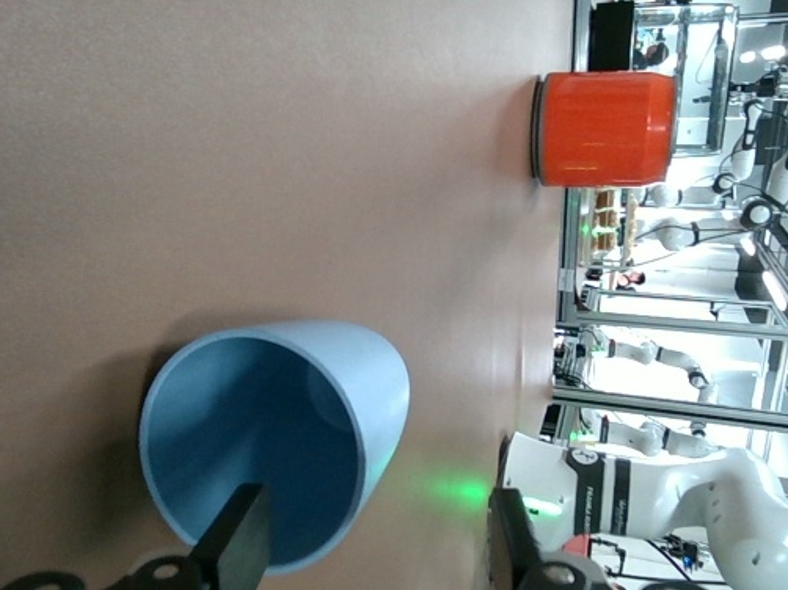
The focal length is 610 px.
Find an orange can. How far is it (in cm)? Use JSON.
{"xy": [603, 127], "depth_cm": 91.2}
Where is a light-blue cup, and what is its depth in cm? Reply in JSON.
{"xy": [292, 407], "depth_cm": 27.6}
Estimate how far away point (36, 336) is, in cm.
15.9
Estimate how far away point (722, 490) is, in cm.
83.8
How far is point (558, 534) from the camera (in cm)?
87.8
